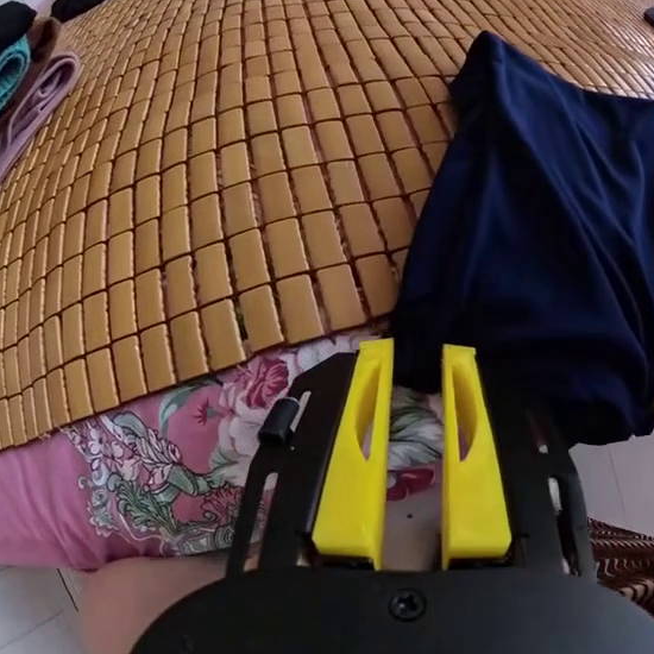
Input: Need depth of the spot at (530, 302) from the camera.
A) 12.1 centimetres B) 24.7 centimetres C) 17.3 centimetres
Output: C)
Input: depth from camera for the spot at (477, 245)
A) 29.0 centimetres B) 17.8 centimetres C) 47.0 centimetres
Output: B)
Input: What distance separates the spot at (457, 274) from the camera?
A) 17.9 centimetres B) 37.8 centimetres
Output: A)
